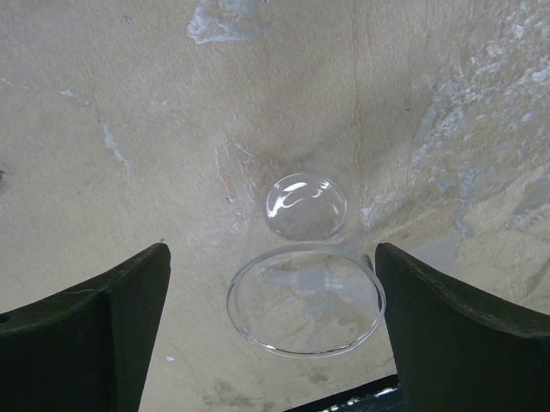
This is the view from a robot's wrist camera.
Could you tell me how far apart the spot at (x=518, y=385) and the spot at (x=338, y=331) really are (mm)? 188 millimeters
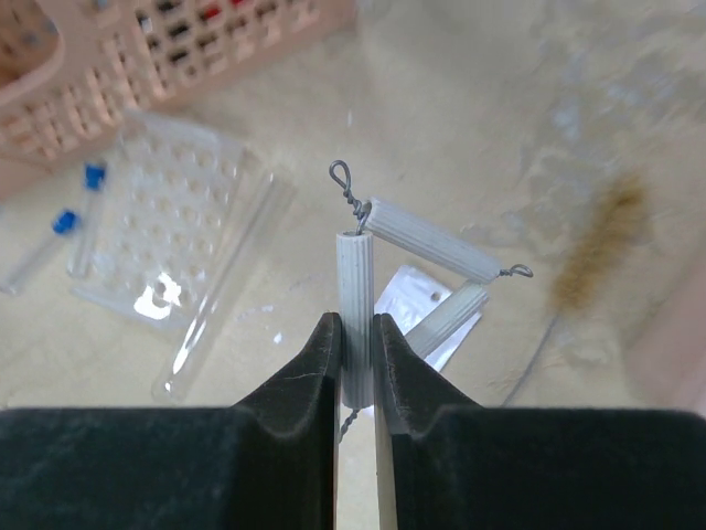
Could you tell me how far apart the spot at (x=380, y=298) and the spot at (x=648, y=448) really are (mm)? 284 millimeters
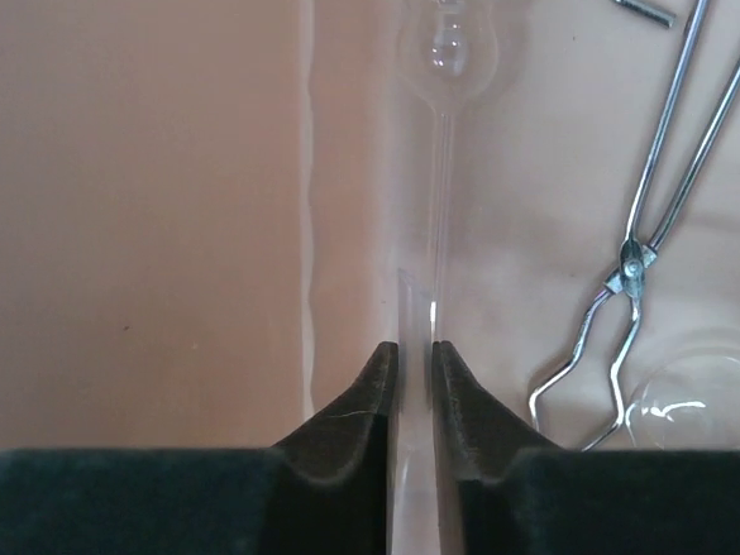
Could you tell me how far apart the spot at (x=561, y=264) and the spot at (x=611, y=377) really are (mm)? 44 millimeters
